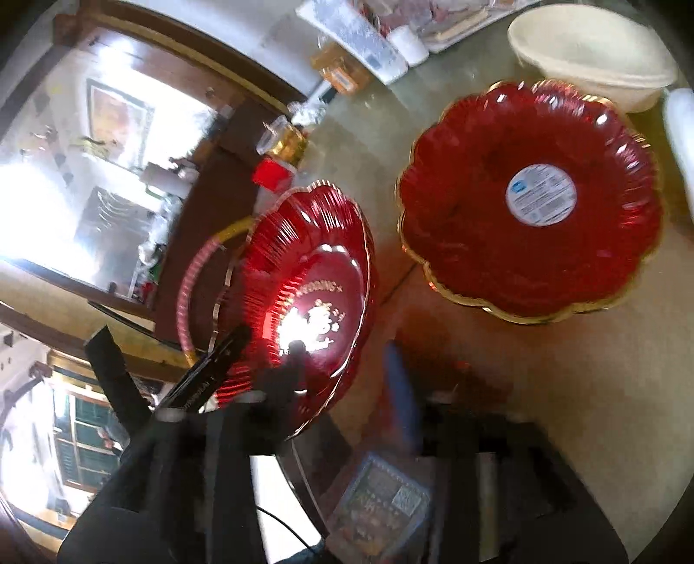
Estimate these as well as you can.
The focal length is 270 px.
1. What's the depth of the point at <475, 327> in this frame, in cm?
15.5 cm
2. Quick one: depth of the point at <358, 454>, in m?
0.176 m
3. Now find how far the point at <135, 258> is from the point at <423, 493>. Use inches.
51.1 in
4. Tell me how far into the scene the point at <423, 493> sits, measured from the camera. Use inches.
4.4 in
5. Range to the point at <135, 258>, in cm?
93.5 cm
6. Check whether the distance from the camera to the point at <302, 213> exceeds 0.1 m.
yes
